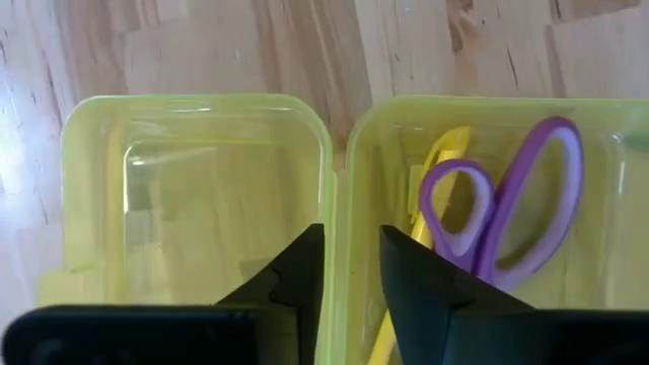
measured fingertip distance to the purple-handled scissors located at 467,247 (meters): 0.075
